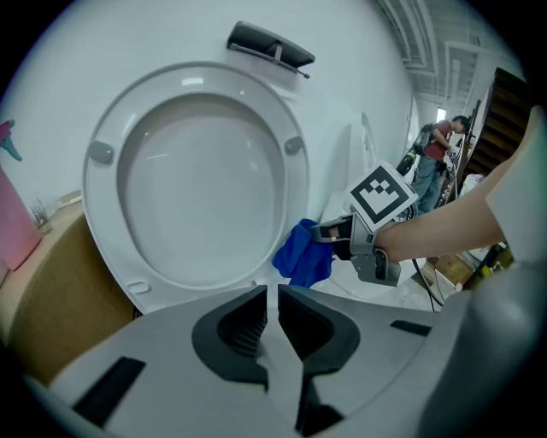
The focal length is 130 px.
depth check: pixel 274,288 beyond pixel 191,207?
yes
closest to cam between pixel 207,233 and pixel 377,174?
pixel 377,174
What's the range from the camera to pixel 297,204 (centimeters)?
26.1cm
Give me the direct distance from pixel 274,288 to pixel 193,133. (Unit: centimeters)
34.7cm
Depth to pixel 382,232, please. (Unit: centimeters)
14.0cm
